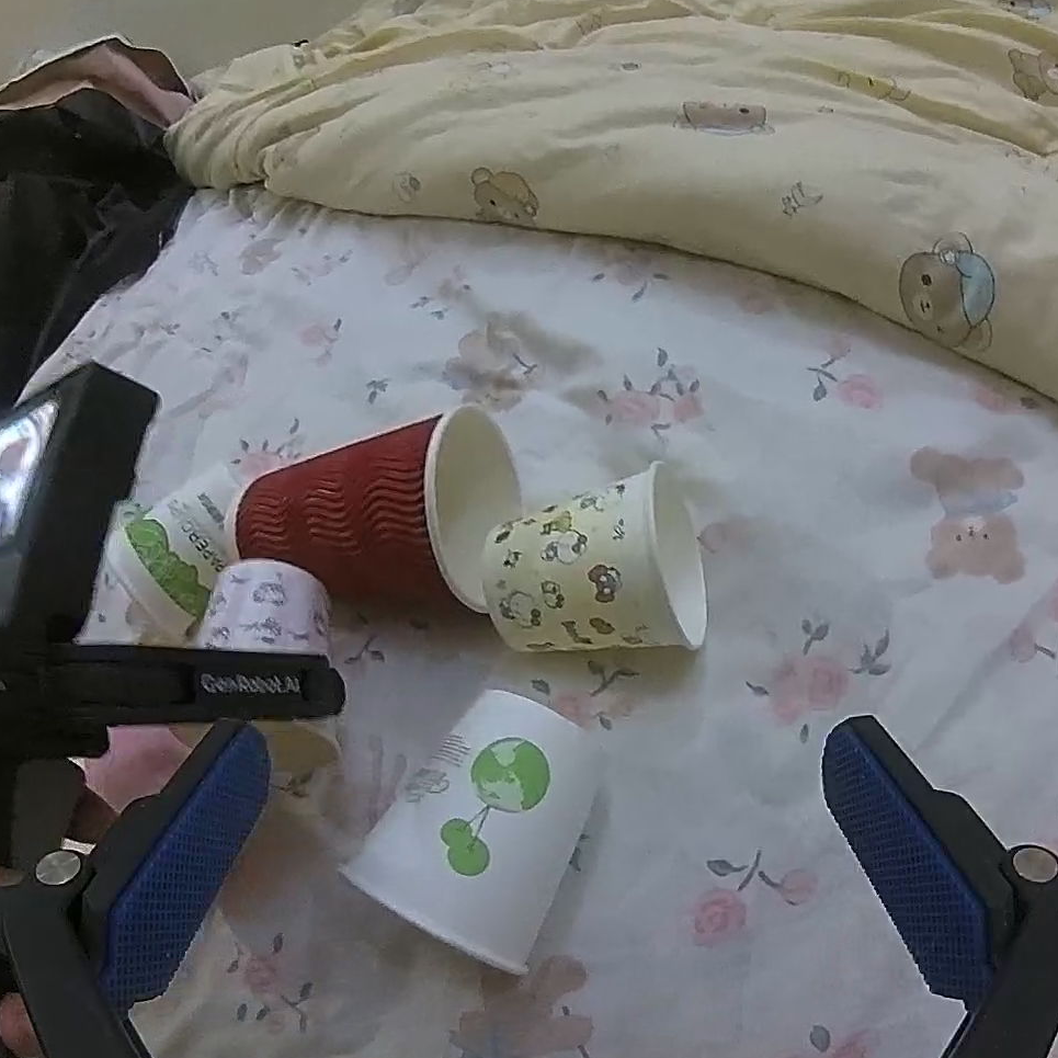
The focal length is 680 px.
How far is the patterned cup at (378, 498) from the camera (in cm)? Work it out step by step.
Physical size ≈ 6.8 cm
Edges: (369, 599), (384, 432)
Size in pixels = sqrt((384 - 369)^2 + (599 - 432)^2) = 168 px
Depth = focal length * physical size / size in pixels = 680 * 6.8 / 168 = 27.5 cm
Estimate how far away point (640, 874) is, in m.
0.218
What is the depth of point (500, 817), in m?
0.190
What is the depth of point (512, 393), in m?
0.362
